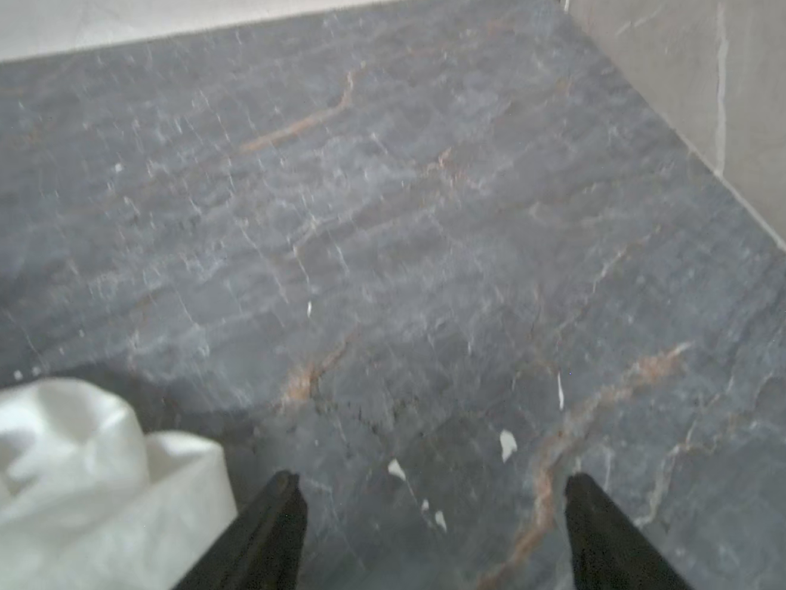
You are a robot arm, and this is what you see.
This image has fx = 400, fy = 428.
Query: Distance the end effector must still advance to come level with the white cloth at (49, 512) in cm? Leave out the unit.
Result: 1.3
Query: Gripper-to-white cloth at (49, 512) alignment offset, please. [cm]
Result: left: 11.1 / down: 2.7
